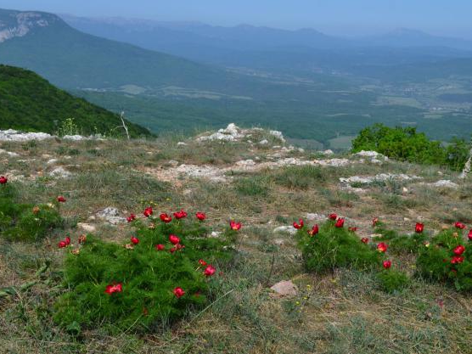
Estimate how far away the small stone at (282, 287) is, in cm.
462.5
